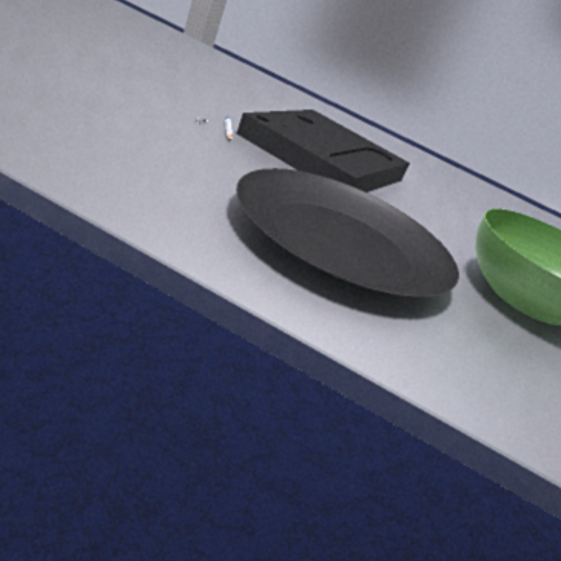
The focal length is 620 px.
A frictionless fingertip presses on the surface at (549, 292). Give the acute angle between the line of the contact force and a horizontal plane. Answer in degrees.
11°
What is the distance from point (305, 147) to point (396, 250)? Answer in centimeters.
21.8 cm
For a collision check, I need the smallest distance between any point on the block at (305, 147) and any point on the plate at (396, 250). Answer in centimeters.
1.5 cm
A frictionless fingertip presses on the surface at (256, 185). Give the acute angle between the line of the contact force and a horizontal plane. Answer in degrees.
65°
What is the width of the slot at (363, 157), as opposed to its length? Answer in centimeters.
4.8 cm
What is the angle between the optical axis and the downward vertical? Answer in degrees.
62°
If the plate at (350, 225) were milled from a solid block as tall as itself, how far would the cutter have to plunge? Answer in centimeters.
2.2 cm
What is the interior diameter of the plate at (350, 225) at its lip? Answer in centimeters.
26.7 cm
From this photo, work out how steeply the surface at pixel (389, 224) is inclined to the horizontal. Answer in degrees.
22°
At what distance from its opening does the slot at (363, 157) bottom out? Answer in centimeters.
0.6 cm
